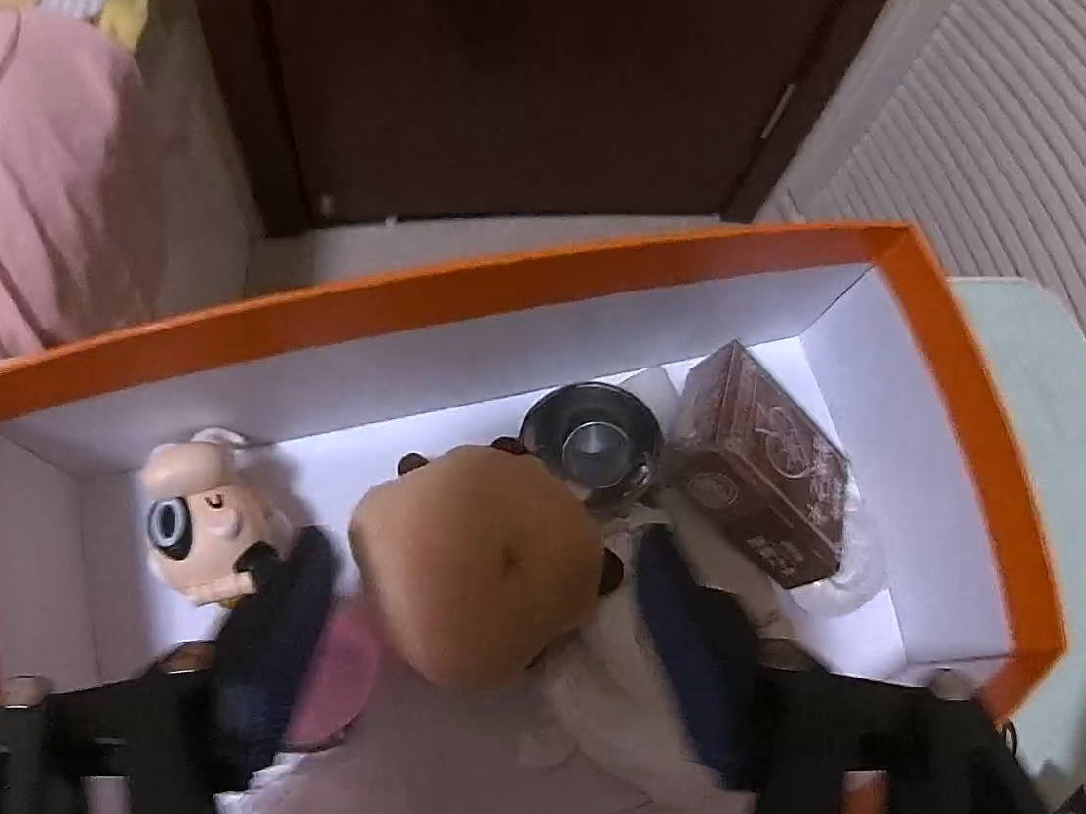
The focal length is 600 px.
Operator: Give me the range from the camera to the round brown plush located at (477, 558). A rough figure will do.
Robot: About 119 mm
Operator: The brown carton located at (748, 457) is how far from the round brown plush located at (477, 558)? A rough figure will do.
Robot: About 66 mm
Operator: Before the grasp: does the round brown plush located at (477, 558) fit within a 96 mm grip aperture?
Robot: Yes
